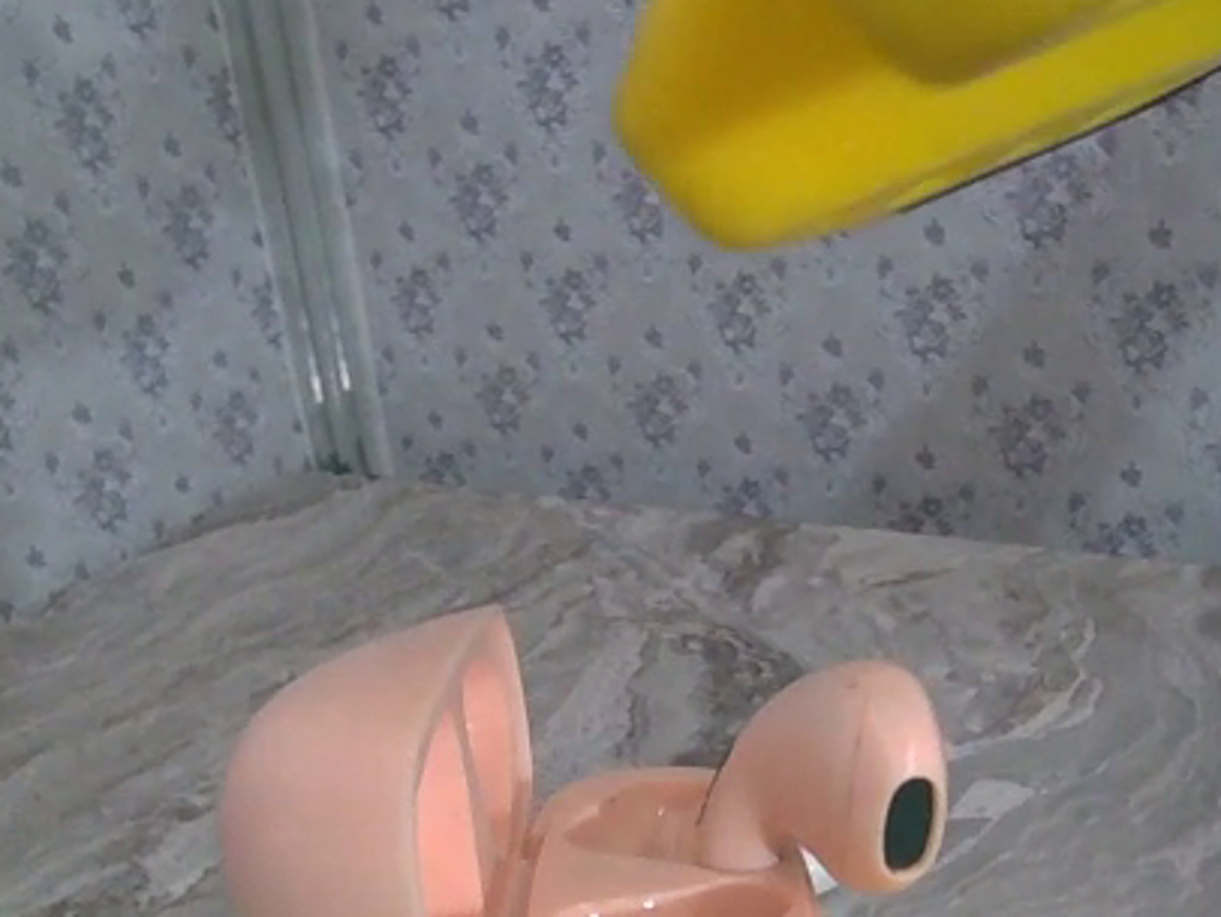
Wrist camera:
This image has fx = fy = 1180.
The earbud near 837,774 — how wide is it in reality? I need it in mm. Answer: 14 millimetres
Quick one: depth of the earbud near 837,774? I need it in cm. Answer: 7.4 centimetres
